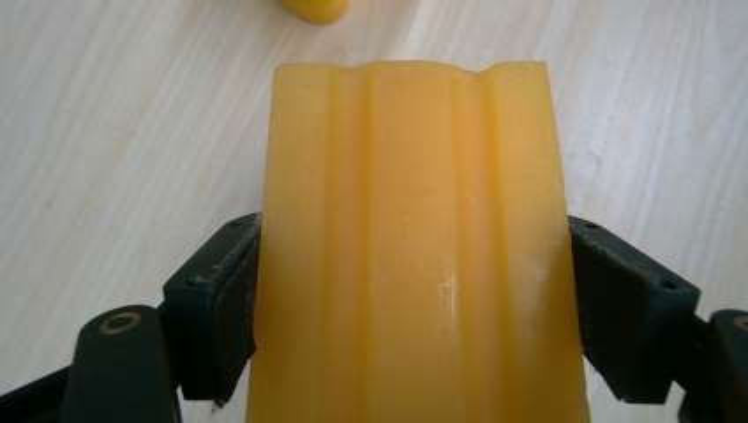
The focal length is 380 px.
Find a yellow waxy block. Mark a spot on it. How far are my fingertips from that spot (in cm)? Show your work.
Where the fingertips would meet: at (406, 237), depth: about 11.4 cm
Yellow waxy block: at (417, 330), depth: about 7.6 cm
Forward = object depth - fingertip depth = 7.6 - 11.4 = -3.8 cm
Right of the fingertips: about -0.1 cm
Down from the fingertips: about 1.6 cm
Straight-line distance = sqrt(forward^2 + right^2 + down^2) = sqrt((-3.8)^2 + (-0.1)^2 + 1.6^2) = 4.1 cm
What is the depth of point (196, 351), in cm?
6.7
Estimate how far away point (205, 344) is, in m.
0.066
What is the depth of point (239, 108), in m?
0.188
